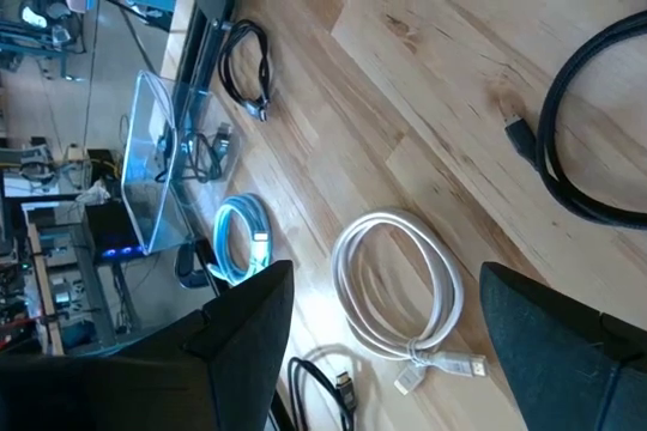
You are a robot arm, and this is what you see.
Question: If the two objects were slid sideways until they lined up along the camera's line of sight, which would block the other from view, the black coil at column 642, row 133 or the cream coil at column 397, row 287?
Answer: The black coil

Question: With depth measured from the camera, does `depth(the cream coil at column 397, row 287) < depth(the black coil at column 642, row 133)` hold?
Answer: No

Question: Should I tell a person facing the camera to turn to their right from the black coil at column 642, row 133 to find the silvery-white coil at column 441, row 285?
Answer: Yes

Question: To move the view from the black coil at column 642, row 133 over to the cream coil at column 397, row 287, should the camera pan right or left?
Answer: Left

Question: If the camera were level and pointing due north, would the silvery-white coil at column 441, row 285 be toward the east or west?
Answer: East

